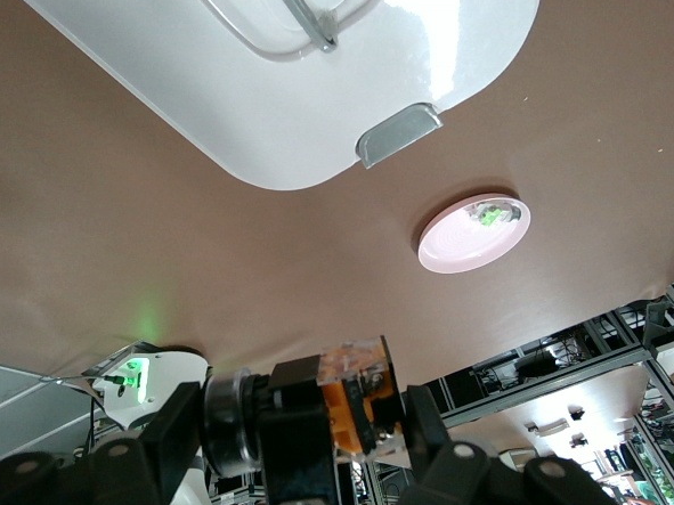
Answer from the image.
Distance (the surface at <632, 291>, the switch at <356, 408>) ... 46.6 inches.
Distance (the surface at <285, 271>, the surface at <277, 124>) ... 16.5 inches.
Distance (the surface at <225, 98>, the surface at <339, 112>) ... 2.9 inches.
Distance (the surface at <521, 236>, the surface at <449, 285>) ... 6.7 inches.
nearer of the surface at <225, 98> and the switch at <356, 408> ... The switch at <356, 408>.
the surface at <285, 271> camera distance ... 27.3 inches.
